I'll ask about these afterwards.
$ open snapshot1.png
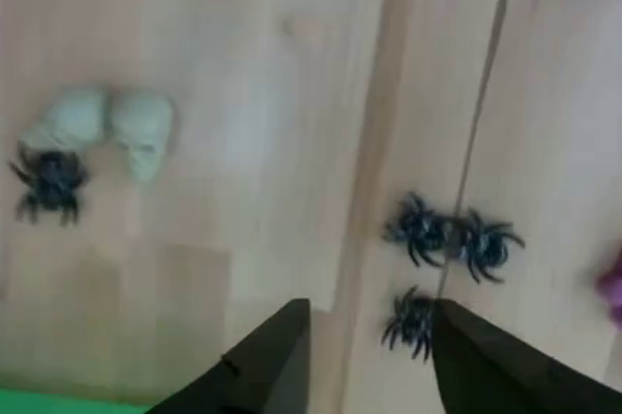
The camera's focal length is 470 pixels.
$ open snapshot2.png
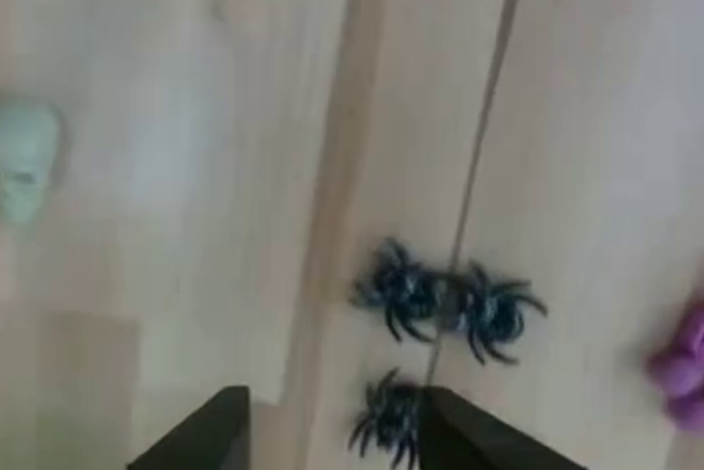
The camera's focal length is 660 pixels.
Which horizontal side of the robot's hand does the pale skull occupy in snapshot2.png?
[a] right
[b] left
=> [b] left
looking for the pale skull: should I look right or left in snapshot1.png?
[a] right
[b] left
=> [b] left
